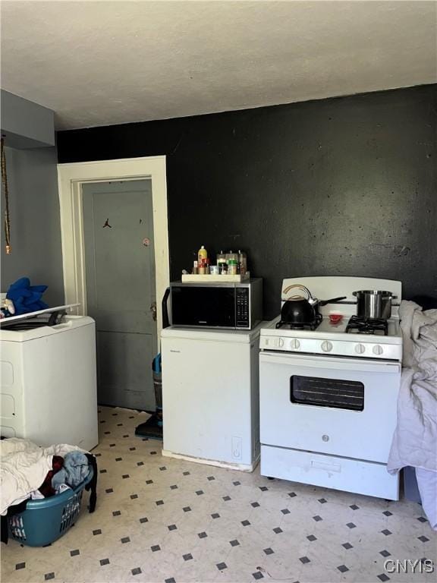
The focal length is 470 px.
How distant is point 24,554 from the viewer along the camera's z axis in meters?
2.13

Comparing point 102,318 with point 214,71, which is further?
point 102,318

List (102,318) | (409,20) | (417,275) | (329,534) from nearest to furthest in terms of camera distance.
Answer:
(409,20) → (329,534) → (417,275) → (102,318)

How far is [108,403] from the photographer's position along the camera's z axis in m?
3.94

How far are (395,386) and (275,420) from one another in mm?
684

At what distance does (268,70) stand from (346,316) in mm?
1508

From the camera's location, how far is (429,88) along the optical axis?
2.72 meters

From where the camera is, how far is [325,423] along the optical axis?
2.50 meters

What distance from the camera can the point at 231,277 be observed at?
116 inches

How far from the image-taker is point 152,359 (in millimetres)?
3744

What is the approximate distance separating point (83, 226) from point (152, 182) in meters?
0.76

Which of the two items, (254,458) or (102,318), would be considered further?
(102,318)

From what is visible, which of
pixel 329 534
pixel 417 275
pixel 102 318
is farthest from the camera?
pixel 102 318

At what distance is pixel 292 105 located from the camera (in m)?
3.03

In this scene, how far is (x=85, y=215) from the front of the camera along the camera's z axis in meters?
3.77

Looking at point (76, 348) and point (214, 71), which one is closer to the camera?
point (214, 71)

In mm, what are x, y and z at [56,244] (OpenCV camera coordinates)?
(-1267, -371, 3648)

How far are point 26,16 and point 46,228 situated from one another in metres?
1.92

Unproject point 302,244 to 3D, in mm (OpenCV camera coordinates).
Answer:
(556, -310, 3096)

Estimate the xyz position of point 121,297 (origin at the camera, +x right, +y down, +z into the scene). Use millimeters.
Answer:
(-788, 46, 3771)

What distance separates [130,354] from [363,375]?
202cm

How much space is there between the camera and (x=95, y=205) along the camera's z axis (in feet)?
12.3

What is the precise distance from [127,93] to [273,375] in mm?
1842
